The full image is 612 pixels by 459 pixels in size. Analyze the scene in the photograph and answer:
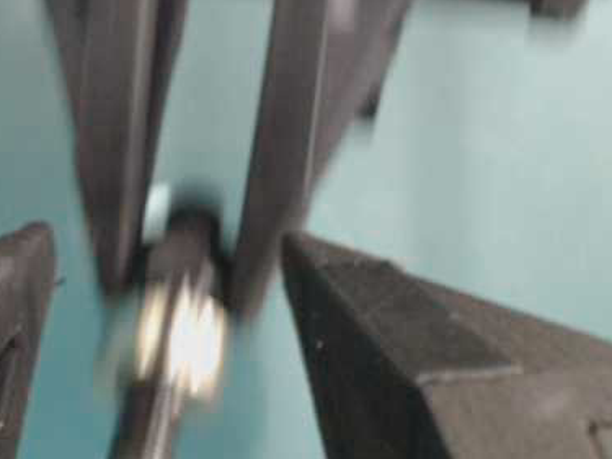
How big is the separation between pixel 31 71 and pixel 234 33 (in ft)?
0.223

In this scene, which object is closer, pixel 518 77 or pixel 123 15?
pixel 123 15

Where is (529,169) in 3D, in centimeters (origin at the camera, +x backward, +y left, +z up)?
(-33.7, -7.1, 1.9)

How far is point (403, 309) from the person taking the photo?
104 mm

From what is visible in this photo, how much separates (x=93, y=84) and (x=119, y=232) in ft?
0.074

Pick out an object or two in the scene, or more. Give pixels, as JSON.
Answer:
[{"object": "shaft", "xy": [159, 417]}, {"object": "washer", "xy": [185, 337]}]

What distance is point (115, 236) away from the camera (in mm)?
150

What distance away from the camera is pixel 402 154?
32.8cm

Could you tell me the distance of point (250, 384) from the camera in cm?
27.4

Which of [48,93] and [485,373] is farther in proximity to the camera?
[48,93]

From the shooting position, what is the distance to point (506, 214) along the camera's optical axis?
0.325 metres

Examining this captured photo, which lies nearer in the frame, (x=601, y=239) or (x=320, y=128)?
(x=320, y=128)

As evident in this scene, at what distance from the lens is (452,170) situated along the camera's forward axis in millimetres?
329

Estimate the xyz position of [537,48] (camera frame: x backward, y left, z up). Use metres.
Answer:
(-0.366, -0.080, 0.063)

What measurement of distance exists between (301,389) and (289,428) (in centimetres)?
1.2

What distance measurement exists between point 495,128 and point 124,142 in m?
0.211

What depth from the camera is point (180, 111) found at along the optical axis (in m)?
0.316

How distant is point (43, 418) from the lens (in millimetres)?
255
